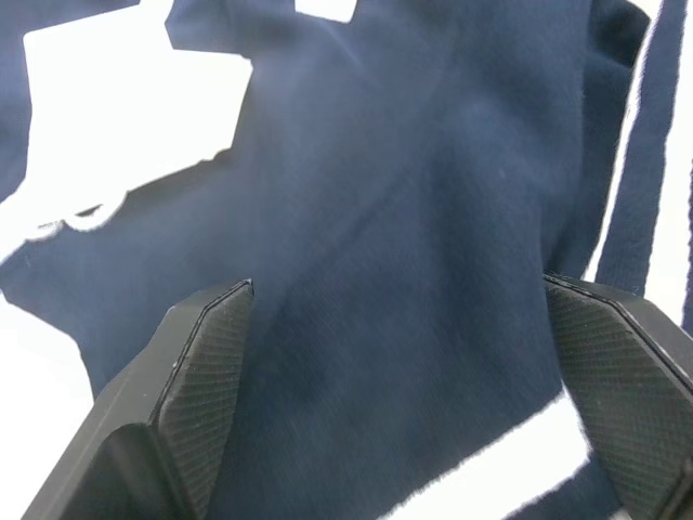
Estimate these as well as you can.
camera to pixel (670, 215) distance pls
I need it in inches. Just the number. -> 3.9
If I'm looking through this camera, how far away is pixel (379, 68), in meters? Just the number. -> 0.128
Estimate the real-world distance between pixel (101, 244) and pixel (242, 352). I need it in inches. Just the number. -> 2.3
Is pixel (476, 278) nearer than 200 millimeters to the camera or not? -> Yes
